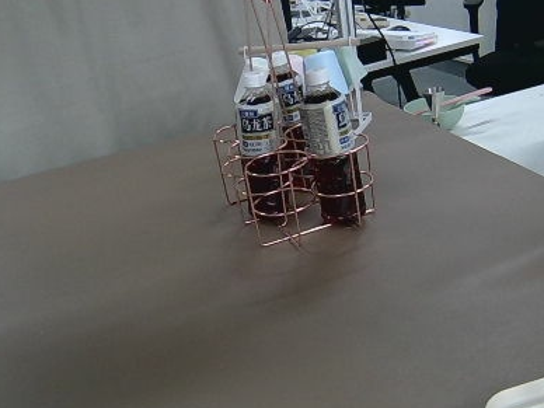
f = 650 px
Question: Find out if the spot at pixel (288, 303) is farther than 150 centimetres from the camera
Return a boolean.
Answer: false

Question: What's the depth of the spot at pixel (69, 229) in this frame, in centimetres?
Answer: 107.5 centimetres

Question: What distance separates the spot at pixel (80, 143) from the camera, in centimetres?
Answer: 196.7 centimetres

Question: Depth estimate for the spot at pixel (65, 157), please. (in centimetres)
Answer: 196.6 centimetres

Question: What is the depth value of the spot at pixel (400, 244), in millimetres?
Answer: 835 millimetres

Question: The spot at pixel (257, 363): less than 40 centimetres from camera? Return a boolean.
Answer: false

